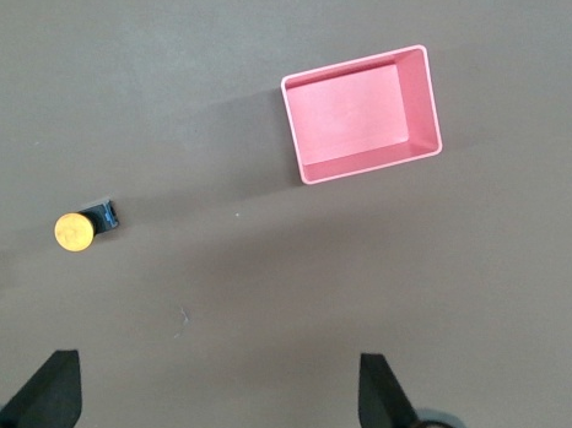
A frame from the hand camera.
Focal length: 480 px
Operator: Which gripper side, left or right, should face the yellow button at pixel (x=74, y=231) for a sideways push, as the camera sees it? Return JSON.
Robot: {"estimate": "left"}
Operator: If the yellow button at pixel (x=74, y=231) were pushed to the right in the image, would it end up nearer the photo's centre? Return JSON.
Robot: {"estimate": "yes"}
